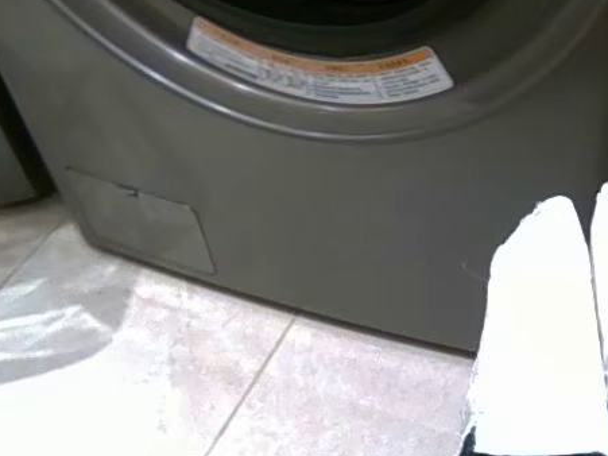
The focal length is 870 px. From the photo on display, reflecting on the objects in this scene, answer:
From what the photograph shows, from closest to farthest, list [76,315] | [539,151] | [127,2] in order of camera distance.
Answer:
[539,151] → [127,2] → [76,315]

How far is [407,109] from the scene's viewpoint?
29.23 inches

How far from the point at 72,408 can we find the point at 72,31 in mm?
399

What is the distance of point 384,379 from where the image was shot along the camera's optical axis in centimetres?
95.5

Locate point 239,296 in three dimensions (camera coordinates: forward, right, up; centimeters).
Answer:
(106.6, -7.2, -7.9)

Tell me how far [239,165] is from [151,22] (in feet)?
0.485

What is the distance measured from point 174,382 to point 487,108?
496mm

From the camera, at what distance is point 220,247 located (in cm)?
99.5

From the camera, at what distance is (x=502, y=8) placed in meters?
0.658

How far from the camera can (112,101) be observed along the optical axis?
0.895 metres

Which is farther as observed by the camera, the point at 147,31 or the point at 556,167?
the point at 147,31

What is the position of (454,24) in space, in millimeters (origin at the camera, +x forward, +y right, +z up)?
(689, 119, 162)

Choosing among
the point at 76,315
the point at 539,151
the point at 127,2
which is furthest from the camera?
the point at 76,315

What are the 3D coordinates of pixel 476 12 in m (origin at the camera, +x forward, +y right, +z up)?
(0.672, 0.133, 0.168)

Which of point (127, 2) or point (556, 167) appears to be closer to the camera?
point (556, 167)

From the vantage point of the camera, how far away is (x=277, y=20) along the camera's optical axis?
0.782 metres

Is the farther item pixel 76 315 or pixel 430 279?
pixel 76 315

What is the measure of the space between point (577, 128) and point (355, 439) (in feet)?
1.378

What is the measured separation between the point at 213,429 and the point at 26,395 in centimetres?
21.1

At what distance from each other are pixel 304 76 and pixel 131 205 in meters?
0.315

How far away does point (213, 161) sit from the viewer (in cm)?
88.8

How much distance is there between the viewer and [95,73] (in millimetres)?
876

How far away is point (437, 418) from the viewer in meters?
0.911
